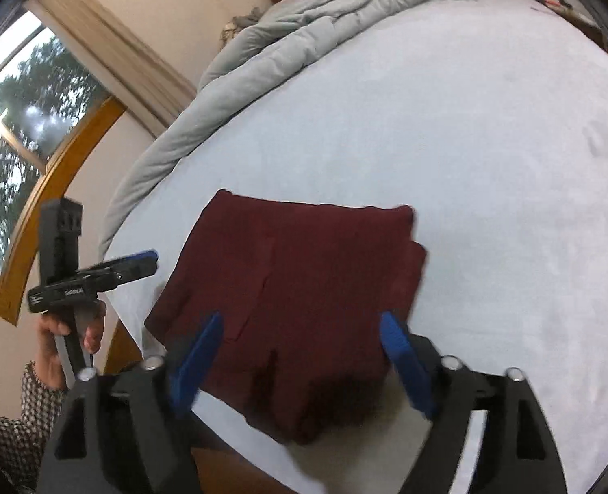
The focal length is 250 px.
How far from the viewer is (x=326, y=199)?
0.330 meters

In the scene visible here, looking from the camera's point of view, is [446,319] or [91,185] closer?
[446,319]

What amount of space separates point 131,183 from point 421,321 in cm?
86.7

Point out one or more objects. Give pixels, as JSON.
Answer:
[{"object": "window", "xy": [17, 126]}]

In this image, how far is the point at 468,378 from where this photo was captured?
0.199 feet

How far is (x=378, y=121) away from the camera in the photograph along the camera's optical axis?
1.198 ft

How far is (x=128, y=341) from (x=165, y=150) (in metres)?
1.115

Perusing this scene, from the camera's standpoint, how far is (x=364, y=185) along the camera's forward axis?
0.310m

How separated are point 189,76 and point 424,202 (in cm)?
188.1

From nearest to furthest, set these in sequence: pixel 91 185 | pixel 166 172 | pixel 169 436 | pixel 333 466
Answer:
1. pixel 169 436
2. pixel 333 466
3. pixel 166 172
4. pixel 91 185

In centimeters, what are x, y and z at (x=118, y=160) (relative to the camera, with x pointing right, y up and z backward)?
(-110.4, 53.0, -113.0)

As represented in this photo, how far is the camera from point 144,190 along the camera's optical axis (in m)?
0.691

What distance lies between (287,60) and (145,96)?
3.357 ft

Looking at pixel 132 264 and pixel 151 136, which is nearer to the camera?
pixel 132 264

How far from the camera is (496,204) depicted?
0.664 ft

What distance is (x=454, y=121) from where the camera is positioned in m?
0.285

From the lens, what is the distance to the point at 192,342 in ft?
0.279

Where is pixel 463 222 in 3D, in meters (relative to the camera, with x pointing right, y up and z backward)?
(0.163, 0.026, -0.216)
